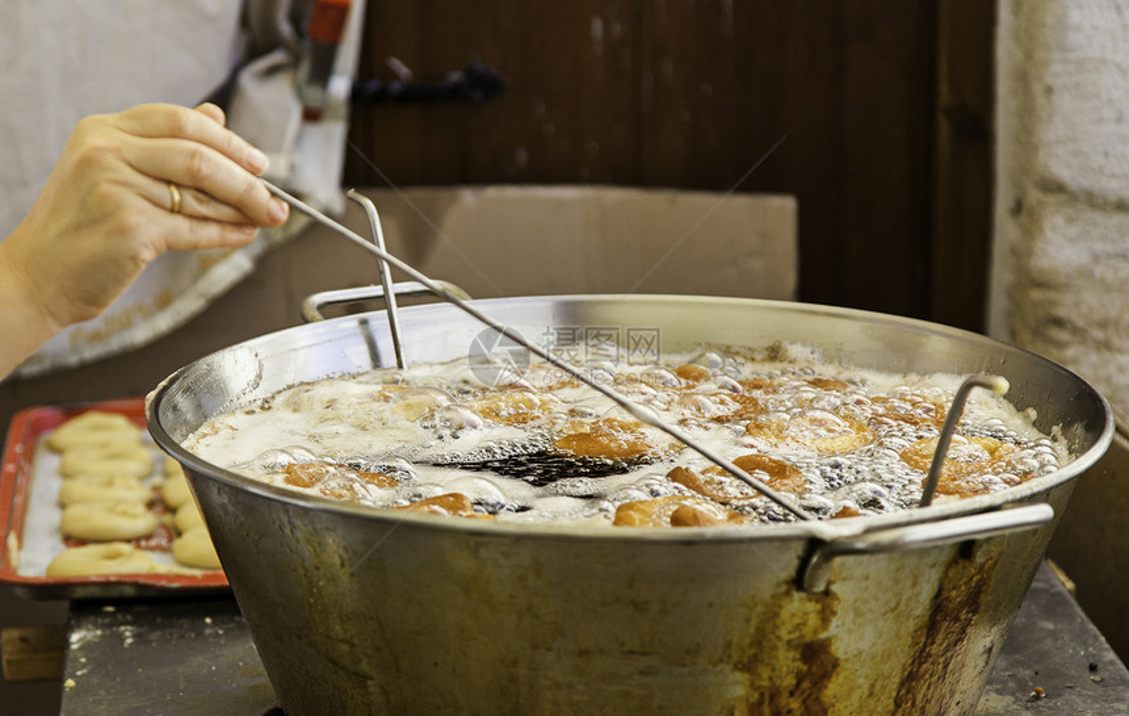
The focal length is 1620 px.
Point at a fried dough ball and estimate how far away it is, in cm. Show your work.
Location: (738, 486)
Opposite edges: (667, 478), (802, 474)
Apparent size = √((802 - 667)² + (478 - 474)²) = 135 px
Real size ≈ 8.0 cm
Distance from the camera = focal length × real size / apparent size = 1620 × 8.0 / 135 = 96.0 cm
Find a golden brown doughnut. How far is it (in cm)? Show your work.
Location: (674, 513)
Opposite edges: (616, 513), (743, 516)
Apparent size = √((743 - 616)² + (516 - 513)²) = 127 px
Real size ≈ 6.9 cm
Distance from the camera = focal length × real size / apparent size = 1620 × 6.9 / 127 = 88.0 cm
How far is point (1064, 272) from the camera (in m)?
1.829
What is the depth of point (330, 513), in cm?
79.7
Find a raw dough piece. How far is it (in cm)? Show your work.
Location: (101, 561)
Opposite edges: (47, 565), (152, 559)
Apparent size = √((152 - 47)² + (565 - 559)²) = 105 px
Real size ≈ 8.9 cm
Distance from the camera = focal length × real size / apparent size = 1620 × 8.9 / 105 = 137.3 cm
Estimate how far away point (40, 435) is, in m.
1.817
